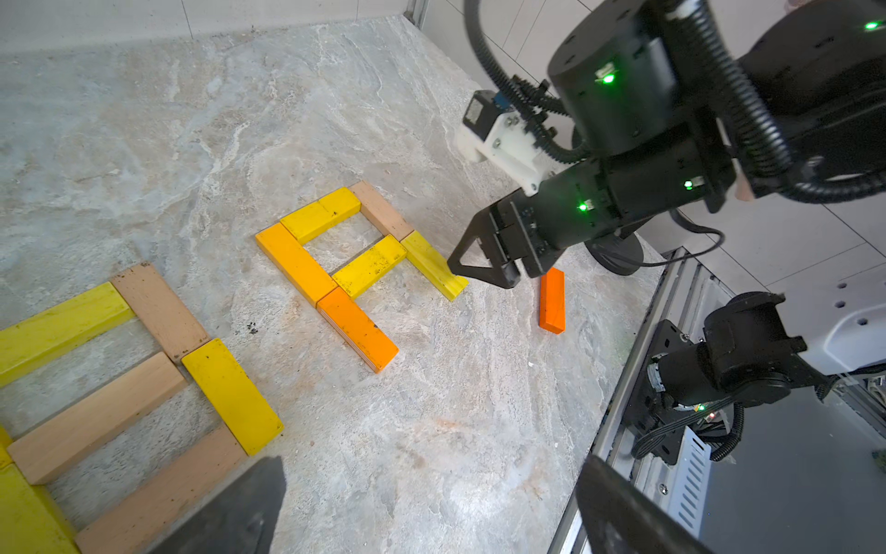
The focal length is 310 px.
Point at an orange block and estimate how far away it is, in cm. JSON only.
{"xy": [337, 306], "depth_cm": 30.0}
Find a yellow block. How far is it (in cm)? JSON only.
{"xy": [244, 410], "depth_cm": 23.8}
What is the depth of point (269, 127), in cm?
39.1
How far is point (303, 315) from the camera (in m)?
0.30
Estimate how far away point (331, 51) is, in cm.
50.6
